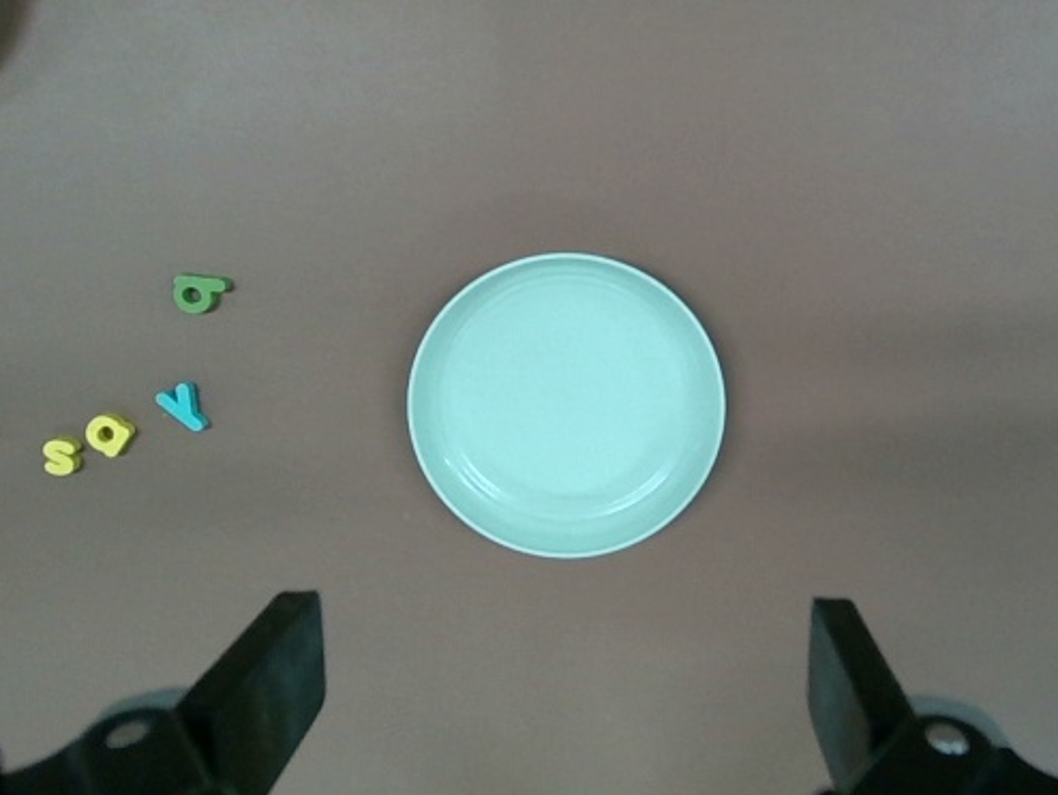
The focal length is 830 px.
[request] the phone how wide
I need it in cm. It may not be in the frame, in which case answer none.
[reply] none
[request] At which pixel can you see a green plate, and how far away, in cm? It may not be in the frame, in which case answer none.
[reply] <568, 403>, 53.9 centimeters
